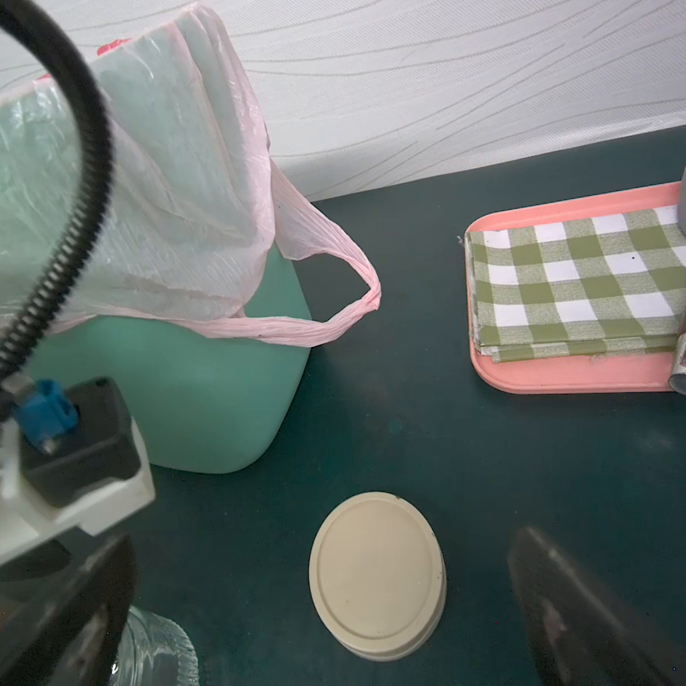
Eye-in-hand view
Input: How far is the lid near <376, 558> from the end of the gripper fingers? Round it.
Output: The Euclidean distance from the gripper fingertips to the lid near <376, 558> is 16 centimeters.
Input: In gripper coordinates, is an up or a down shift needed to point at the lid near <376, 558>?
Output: In the tool frame, pointing straight at the lid near <376, 558> requires the gripper to move down.
